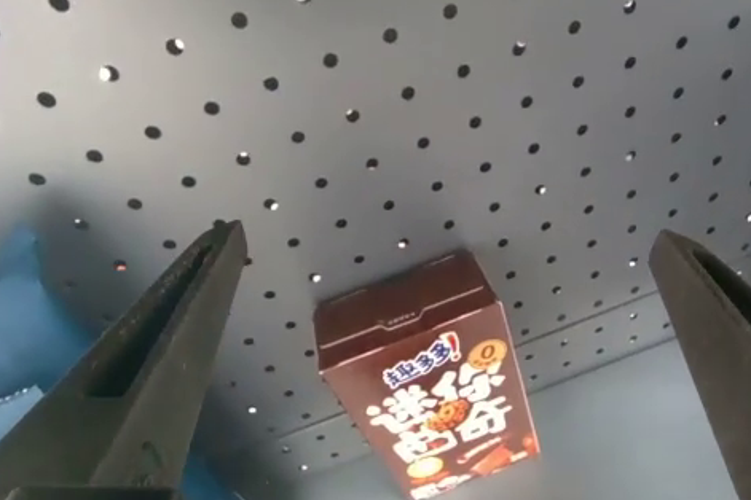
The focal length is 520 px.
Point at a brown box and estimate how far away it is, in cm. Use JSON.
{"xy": [418, 370], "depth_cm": 25.4}
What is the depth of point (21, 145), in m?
0.198
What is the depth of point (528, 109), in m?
0.236
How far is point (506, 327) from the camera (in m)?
0.251
